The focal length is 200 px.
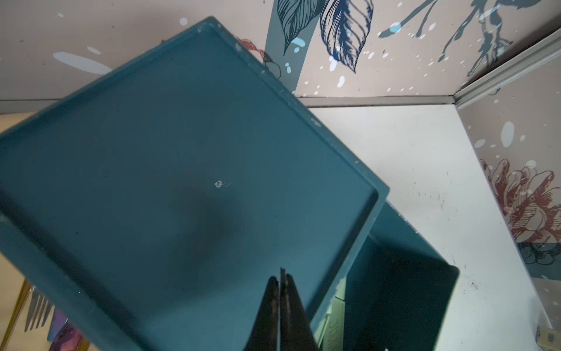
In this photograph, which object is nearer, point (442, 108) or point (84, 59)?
point (84, 59)

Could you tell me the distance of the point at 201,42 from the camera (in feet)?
0.510

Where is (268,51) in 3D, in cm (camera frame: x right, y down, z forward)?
(-1.9, -20.8, 36.3)

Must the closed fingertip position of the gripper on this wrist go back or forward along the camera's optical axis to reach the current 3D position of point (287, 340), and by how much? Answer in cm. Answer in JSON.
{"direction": "back", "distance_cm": 3.3}

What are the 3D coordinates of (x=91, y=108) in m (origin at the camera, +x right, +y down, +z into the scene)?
(-0.117, -0.037, 0.122)

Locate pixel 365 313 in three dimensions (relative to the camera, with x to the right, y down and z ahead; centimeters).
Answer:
(8.9, 13.7, 20.3)

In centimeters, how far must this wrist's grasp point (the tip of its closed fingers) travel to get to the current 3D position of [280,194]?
5.7

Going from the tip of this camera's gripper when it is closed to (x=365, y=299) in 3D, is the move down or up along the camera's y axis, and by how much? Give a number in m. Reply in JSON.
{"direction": "down", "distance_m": 0.076}

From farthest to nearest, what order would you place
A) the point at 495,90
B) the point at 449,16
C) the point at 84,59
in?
1. the point at 495,90
2. the point at 449,16
3. the point at 84,59

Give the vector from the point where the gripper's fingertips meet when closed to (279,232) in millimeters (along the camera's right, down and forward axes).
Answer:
(0, -12, 38)

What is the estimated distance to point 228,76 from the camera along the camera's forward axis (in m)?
0.154

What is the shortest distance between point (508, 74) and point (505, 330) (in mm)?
592

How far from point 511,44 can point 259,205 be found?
0.794 m

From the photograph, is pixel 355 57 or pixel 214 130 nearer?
pixel 214 130

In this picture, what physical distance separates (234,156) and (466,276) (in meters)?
0.586

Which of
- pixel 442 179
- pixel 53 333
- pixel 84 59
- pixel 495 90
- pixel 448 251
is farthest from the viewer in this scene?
pixel 495 90

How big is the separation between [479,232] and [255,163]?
63.1 cm

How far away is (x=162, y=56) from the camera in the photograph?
144mm

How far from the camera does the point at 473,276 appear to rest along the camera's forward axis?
0.443 meters

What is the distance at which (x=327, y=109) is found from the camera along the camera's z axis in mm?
466

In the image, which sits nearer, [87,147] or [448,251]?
[87,147]

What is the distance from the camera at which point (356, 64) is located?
1.463ft

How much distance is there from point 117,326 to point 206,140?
10.4 cm

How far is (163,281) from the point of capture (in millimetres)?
109

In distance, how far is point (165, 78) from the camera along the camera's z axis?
0.140 metres

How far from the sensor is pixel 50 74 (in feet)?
0.992

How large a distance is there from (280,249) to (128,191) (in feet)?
0.323
